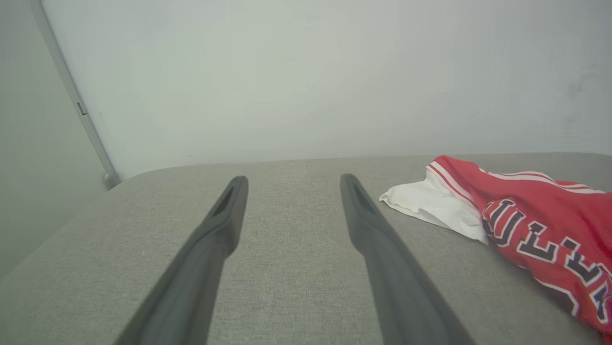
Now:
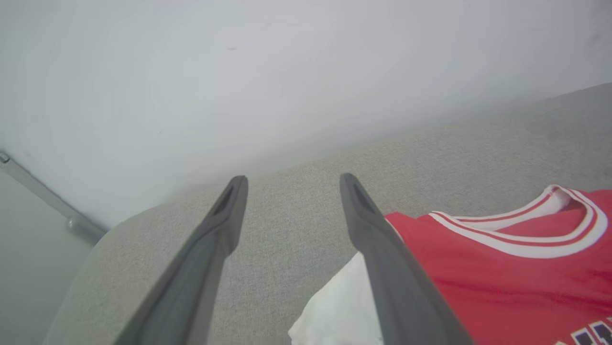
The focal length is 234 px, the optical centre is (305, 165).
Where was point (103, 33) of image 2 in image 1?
[181, 43]
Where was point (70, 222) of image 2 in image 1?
[106, 175]
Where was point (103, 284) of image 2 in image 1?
[127, 194]
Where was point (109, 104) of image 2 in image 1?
[168, 91]
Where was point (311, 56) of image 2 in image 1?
[318, 86]
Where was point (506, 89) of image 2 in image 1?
[482, 143]
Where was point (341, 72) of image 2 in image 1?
[339, 101]
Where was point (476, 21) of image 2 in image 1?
[452, 81]
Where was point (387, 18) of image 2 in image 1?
[378, 68]
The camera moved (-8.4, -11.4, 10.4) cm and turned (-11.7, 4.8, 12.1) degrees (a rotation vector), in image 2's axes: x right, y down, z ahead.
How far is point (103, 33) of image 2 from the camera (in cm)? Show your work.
Same point in image 1: (181, 43)
Lens distortion: too large to triangulate
Depth ≈ 37.6 cm
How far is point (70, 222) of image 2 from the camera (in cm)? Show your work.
Same point in image 1: (106, 175)
Lens distortion: too large to triangulate
Depth ≈ 56.8 cm
